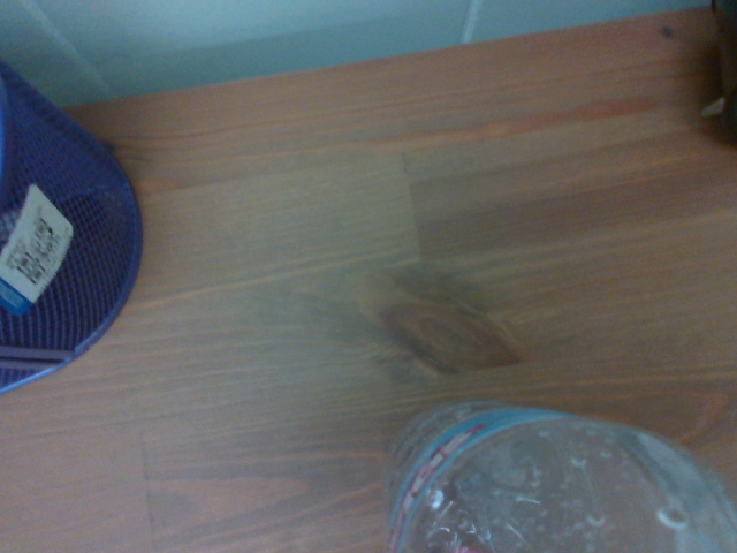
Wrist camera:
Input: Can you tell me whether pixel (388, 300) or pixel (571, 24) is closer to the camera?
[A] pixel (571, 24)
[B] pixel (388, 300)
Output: B
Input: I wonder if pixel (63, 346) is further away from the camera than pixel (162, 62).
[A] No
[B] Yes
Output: A
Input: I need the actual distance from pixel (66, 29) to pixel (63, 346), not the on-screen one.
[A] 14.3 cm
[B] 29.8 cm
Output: A
